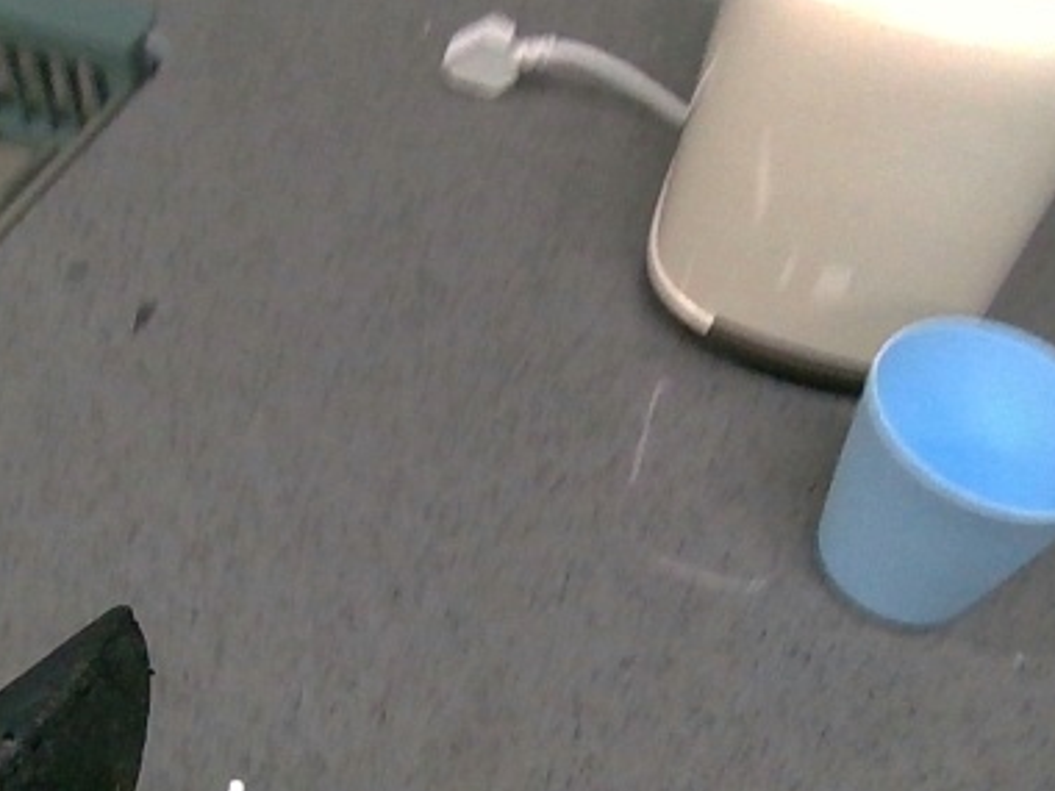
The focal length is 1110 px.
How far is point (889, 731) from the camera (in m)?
0.358
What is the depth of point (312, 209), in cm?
48.9
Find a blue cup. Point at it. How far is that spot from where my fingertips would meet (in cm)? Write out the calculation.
Where the fingertips would meet: at (613, 653), depth ≈ 10.2 cm
Blue cup: at (986, 442), depth ≈ 37.8 cm
Ahead = object depth - fingertip depth = 37.8 - 10.2 = 27.6 cm
Right of the fingertips ≈ 15.6 cm
Down from the fingertips ≈ -2.2 cm
Distance = sqrt(ahead^2 + right^2 + down^2) = sqrt(27.6^2 + 15.6^2 + (-2.2)^2) = 31.8 cm
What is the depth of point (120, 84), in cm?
56.3
